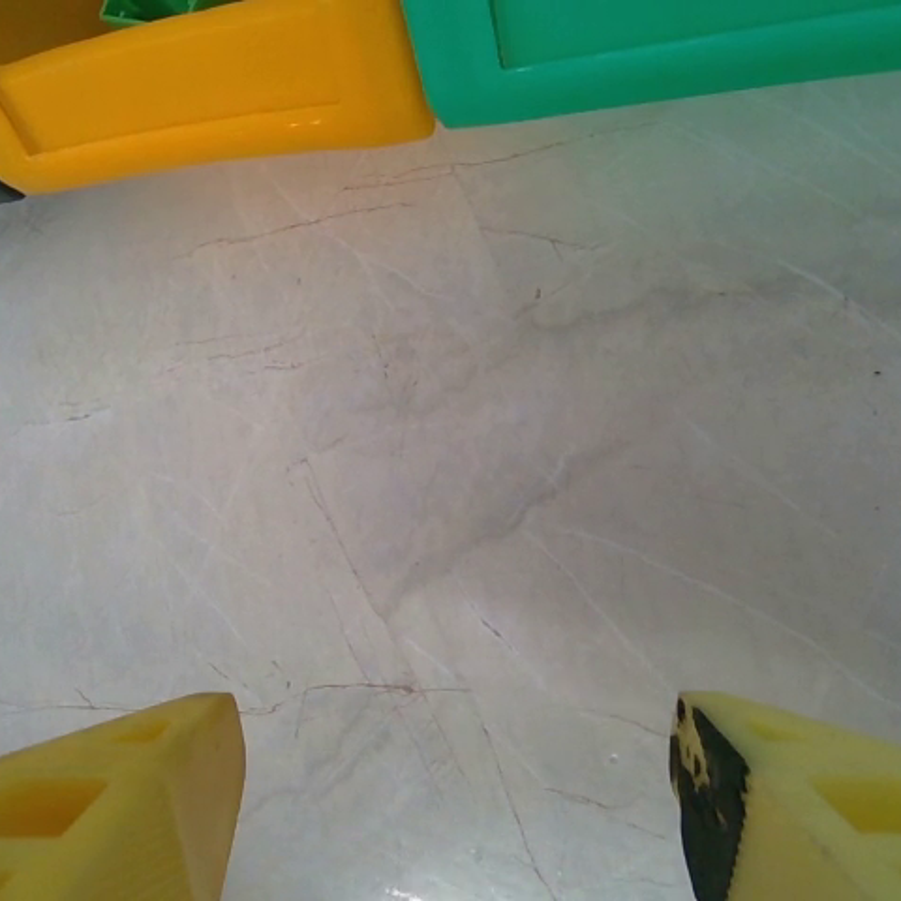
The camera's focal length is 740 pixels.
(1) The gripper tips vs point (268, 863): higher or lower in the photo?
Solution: higher
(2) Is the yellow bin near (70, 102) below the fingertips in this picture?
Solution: no
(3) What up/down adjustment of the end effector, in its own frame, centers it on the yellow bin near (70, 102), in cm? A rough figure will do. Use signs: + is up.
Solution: 7
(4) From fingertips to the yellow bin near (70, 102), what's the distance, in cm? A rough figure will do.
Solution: 16
